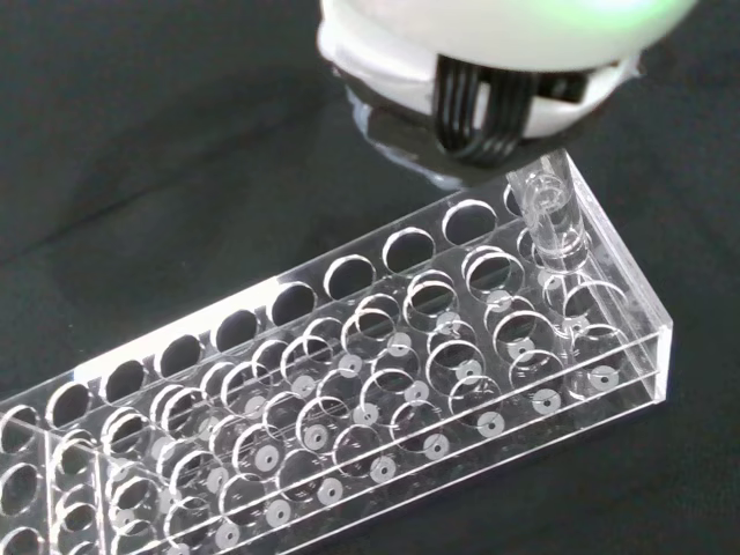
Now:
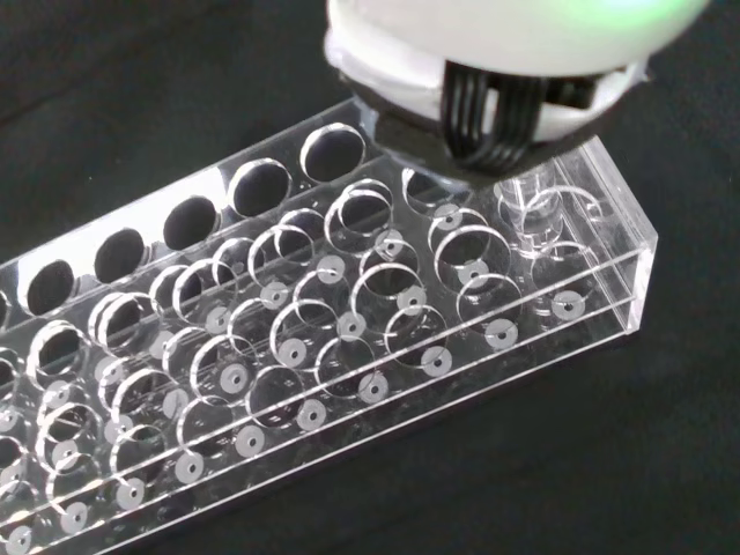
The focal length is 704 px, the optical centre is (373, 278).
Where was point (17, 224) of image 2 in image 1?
[118, 301]
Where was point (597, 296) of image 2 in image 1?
[627, 370]
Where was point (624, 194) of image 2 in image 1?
[646, 289]
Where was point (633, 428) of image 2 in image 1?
[661, 485]
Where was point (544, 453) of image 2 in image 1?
[584, 506]
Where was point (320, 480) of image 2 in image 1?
[389, 527]
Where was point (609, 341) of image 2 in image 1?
[640, 409]
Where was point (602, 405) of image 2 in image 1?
[634, 464]
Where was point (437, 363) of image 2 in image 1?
[491, 426]
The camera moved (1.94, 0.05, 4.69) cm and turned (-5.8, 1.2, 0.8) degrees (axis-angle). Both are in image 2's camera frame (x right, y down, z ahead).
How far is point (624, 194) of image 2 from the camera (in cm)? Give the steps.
In image 1: (646, 289)
Lens distortion: small
Without the rotation = (646, 289) rotated by (5.8, -1.2, -0.8) degrees = (630, 214)
Parallax in y = 214 − 194 = 20 px
Pixels from centre = 214 − 278 = -64 px
Depth = (focal length × move down − pixels from centre × move ahead) ÷ parallax = (704 × 0.05 − (-64) × 4.69) ÷ 20 = (35.2 − (-300.16)) ÷ 20 = 335.36 ÷ 20 = 16.8 cm
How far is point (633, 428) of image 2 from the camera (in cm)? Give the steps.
In image 1: (661, 485)
Lens distortion: small
Without the rotation = (661, 485) rotated by (5.8, -1.2, -0.8) degrees = (640, 404)
Parallax in y = 404 − 428 = -24 px
Pixels from centre = 404 − 278 = 126 px
Depth = (focal length × move down − pixels from centre × move ahead) ÷ parallax = (704 × 0.05 − 126 × 4.69) ÷ (-24) = (35.2 − 590.94) ÷ (-24) = -555.74 ÷ (-24) = 23.2 cm
